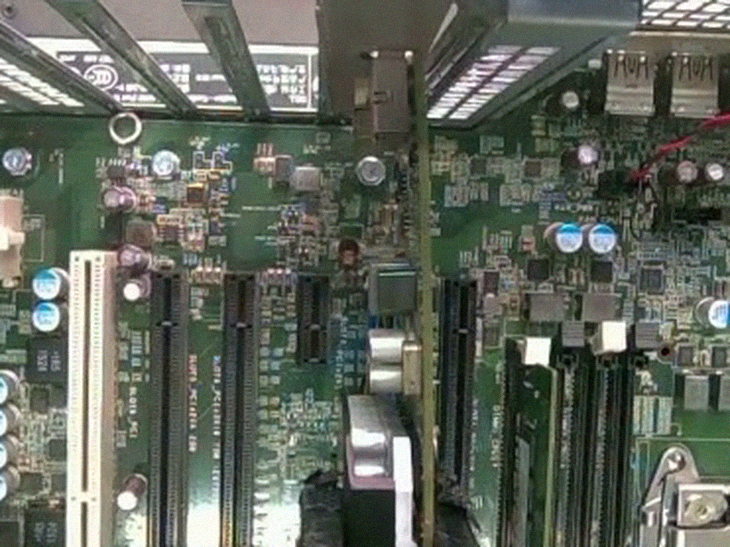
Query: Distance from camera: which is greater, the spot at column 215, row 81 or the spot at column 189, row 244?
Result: the spot at column 189, row 244
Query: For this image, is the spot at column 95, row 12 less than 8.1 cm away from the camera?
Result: No
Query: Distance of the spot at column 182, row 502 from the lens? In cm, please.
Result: The spot at column 182, row 502 sits about 22 cm away.
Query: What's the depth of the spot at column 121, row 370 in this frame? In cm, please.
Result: About 22 cm from the camera.
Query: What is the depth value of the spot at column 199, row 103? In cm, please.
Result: Somewhere near 21 cm.
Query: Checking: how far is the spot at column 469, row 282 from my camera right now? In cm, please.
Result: 22 cm, roughly.
